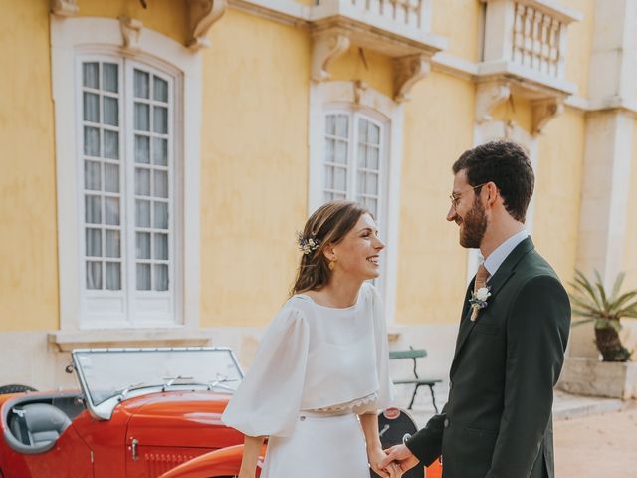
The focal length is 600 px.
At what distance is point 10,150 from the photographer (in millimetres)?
5660

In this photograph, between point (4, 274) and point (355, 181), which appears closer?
point (4, 274)

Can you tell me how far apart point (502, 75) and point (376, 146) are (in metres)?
2.65

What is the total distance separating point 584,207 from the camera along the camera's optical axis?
12367 millimetres

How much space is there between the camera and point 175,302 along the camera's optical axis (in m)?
6.95

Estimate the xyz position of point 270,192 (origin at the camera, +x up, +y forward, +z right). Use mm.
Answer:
(589, 7605, -614)

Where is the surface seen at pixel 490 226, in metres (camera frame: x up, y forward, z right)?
(0.04, 2.03, 0.58)

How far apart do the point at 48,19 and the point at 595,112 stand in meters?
10.4

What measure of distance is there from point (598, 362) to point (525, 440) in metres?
9.47

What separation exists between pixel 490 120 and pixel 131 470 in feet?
28.1

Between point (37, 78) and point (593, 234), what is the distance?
10.7 m

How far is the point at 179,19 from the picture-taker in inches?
263

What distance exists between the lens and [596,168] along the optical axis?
12.2 metres

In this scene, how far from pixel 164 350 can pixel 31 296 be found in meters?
2.54

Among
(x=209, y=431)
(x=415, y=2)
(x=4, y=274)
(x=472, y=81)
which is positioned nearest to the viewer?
(x=209, y=431)

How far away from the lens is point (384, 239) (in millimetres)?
9070

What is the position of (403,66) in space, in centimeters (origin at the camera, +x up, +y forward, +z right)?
(254, 880, 125)

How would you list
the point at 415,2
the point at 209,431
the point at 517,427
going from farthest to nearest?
the point at 415,2
the point at 209,431
the point at 517,427

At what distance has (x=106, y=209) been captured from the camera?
253 inches

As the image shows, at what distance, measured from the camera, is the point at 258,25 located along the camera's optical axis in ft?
24.1

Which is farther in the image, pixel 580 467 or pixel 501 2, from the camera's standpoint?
pixel 501 2

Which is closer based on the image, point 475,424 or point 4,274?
point 475,424

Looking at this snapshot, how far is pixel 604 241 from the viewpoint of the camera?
39.6 ft
